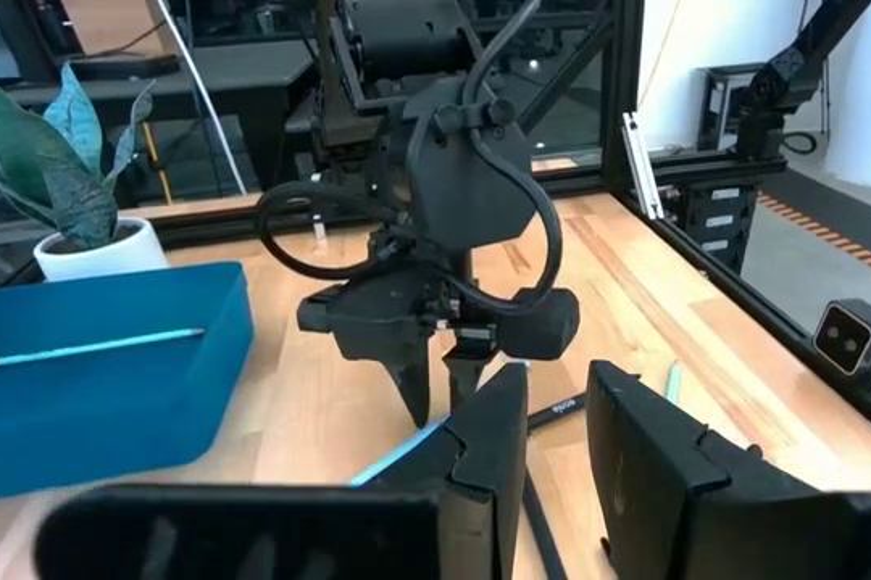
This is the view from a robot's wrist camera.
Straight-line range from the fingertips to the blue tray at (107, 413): 335 millimeters.
